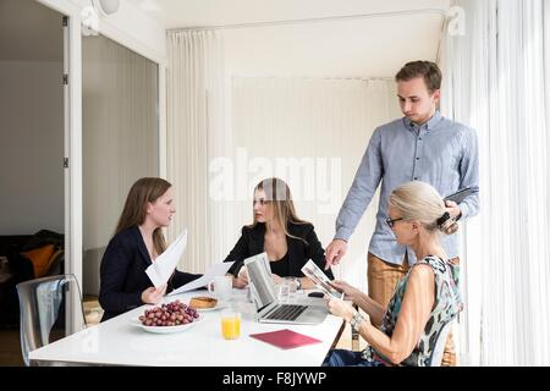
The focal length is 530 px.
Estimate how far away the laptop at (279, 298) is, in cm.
201.0
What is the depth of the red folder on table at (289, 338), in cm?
158.6
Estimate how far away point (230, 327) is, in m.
1.604
